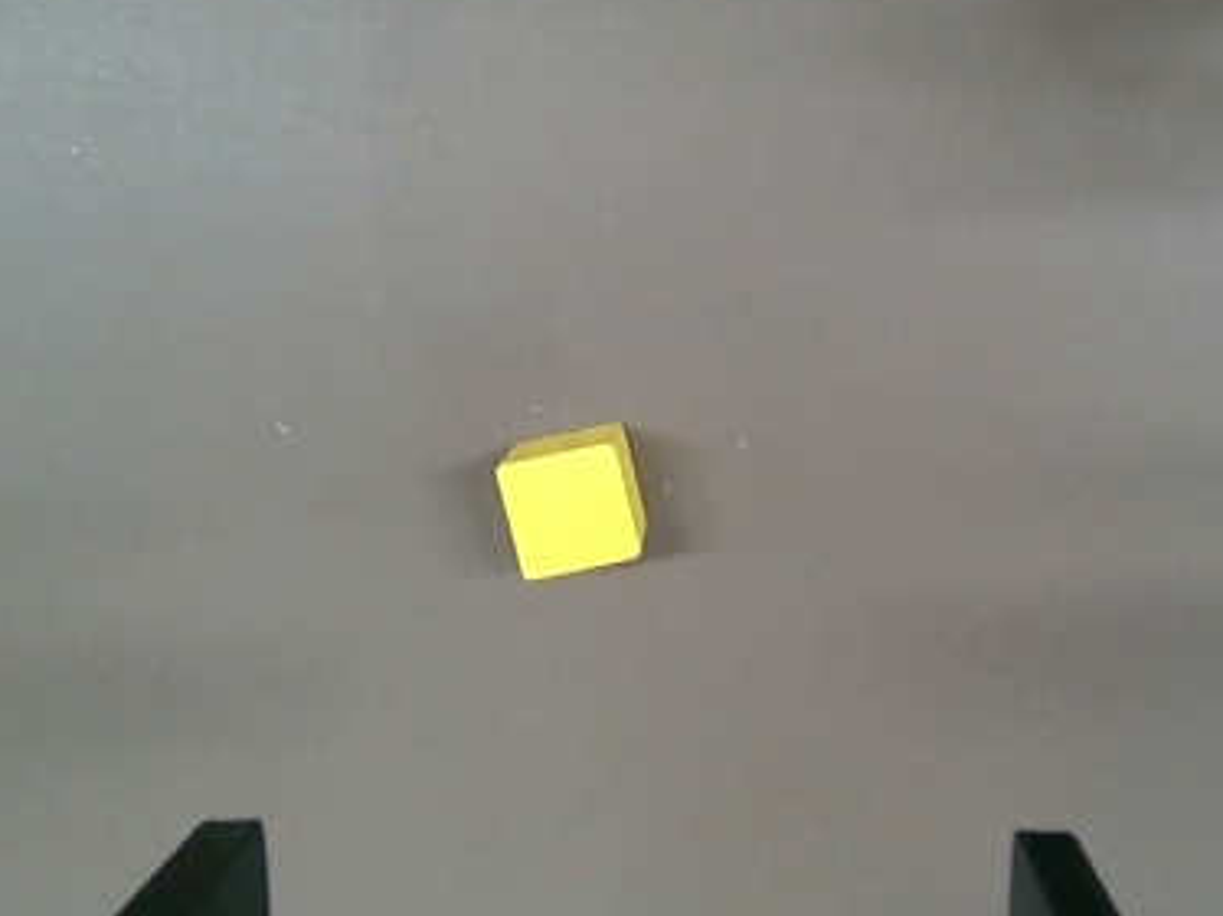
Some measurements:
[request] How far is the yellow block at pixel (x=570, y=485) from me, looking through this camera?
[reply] Roughly 0.506 m from the viewpoint.
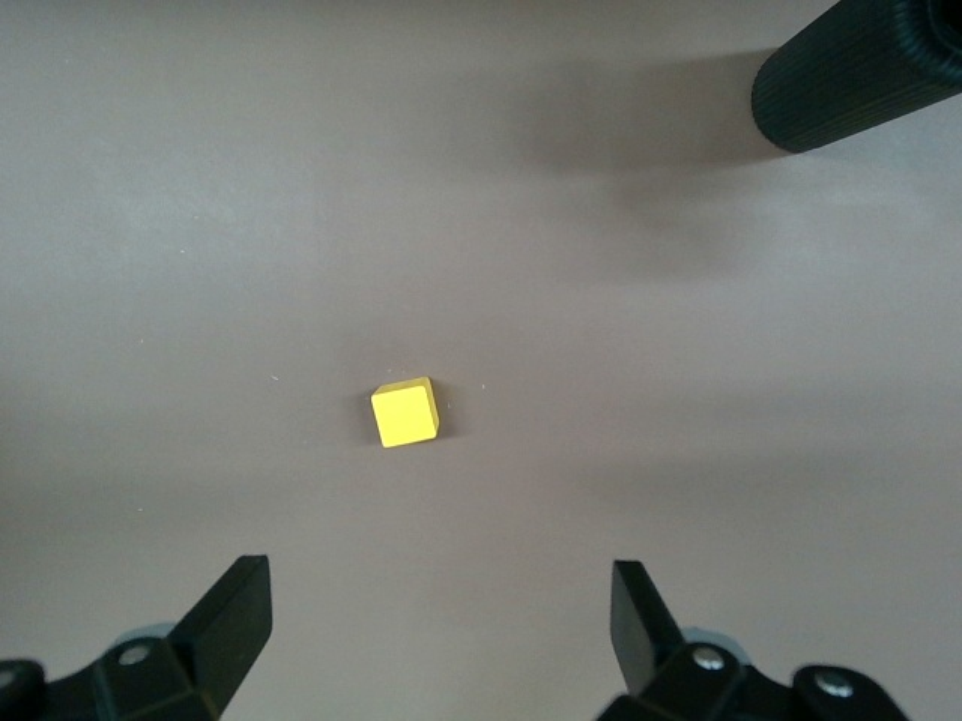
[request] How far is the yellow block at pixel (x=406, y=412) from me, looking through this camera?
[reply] Roughly 0.515 m from the viewpoint.
